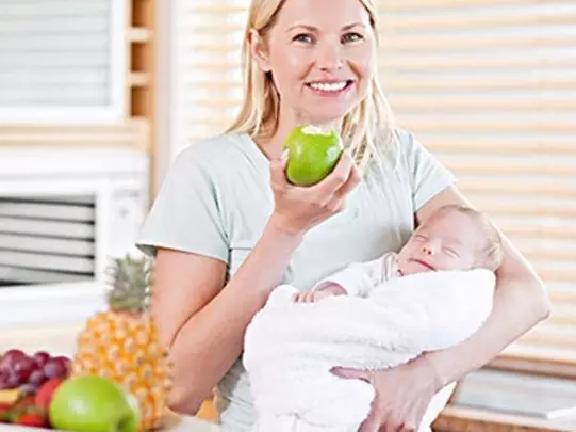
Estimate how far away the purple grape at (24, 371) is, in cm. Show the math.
Edge pixels: (15, 374), (35, 361)
Real span: about 2.3 cm
Apparent span = sqrt((35 - 15)^2 + (374 - 361)^2) = 24 px
Focal length: about 2000 px
Distance from the camera = focal length * real span / apparent span = 2000 * 2.3 / 24 = 191.7 cm
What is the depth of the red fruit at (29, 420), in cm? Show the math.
Edge pixels: (15, 420), (48, 423)
Real span: about 3.1 cm
Apparent span = sqrt((48 - 15)^2 + (423 - 420)^2) = 33 px
Distance from the camera = focal length * real span / apparent span = 2000 * 3.1 / 33 = 187.9 cm
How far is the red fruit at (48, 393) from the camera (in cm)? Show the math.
Edge pixels: (56, 378), (40, 409)
Real span: about 3.4 cm
Apparent span = sqrt((56 - 40)^2 + (409 - 378)^2) = 35 px
Distance from the camera = focal length * real span / apparent span = 2000 * 3.4 / 35 = 194.3 cm
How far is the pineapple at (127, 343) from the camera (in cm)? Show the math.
Edge pixels: (143, 256), (142, 431)
Real span: about 16.9 cm
Apparent span = sqrt((143 - 142)^2 + (431 - 256)^2) = 175 px
Distance from the camera = focal length * real span / apparent span = 2000 * 16.9 / 175 = 193.1 cm
